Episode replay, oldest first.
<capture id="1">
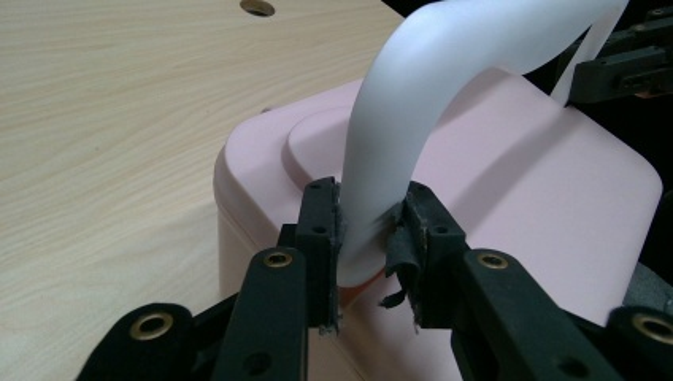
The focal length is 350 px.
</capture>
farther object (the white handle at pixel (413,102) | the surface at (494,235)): the surface at (494,235)
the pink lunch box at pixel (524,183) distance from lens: 7.3 inches
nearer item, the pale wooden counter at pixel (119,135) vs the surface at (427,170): the surface at (427,170)
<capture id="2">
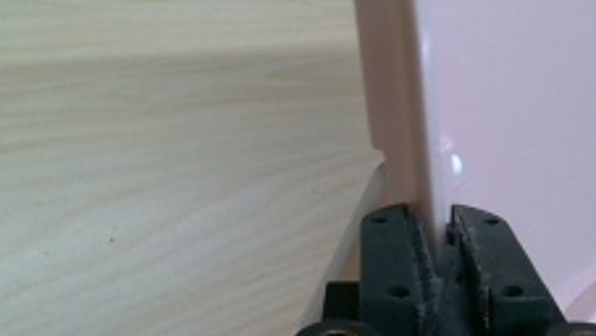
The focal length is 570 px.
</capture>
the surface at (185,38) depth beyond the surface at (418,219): 8.0 inches
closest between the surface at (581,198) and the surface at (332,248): the surface at (581,198)
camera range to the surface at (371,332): 2.8 inches
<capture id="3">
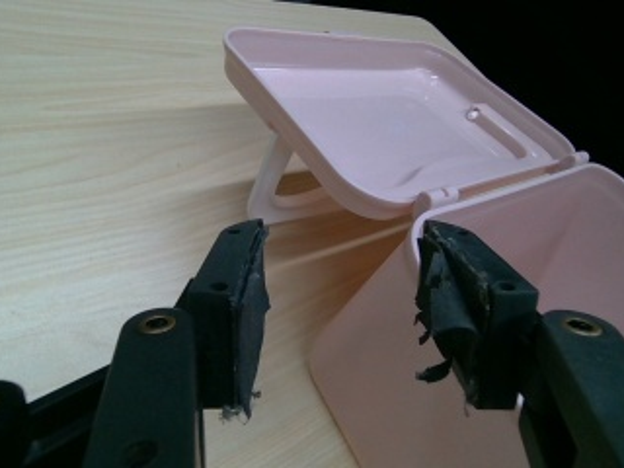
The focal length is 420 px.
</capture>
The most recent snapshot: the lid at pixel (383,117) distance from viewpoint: 11.6 inches
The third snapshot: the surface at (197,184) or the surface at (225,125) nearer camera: the surface at (197,184)
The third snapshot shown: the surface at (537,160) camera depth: 11.5 inches
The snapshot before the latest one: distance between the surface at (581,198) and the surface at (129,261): 7.0 inches
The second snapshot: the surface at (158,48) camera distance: 12.1 inches
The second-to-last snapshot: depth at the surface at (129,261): 9.5 inches
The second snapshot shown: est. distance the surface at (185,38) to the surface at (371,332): 10.7 inches
